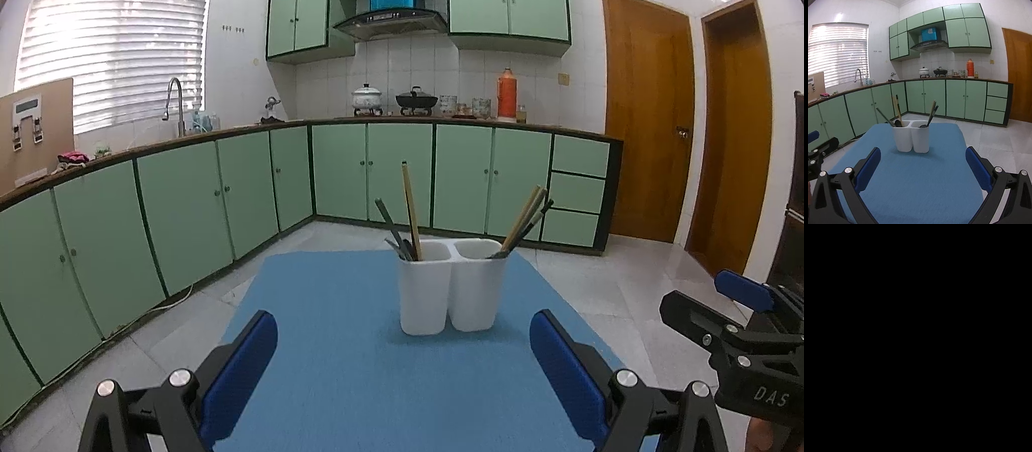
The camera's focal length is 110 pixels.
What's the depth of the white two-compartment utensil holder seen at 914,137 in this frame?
0.40 metres.
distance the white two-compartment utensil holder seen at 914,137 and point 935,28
2.37 metres.
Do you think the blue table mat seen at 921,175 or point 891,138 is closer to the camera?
The blue table mat seen at 921,175.
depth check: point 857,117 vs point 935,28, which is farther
Point 935,28.
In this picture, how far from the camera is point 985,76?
1.81 metres.
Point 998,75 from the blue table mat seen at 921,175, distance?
2.29 metres.
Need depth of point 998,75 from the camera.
1.64 metres.
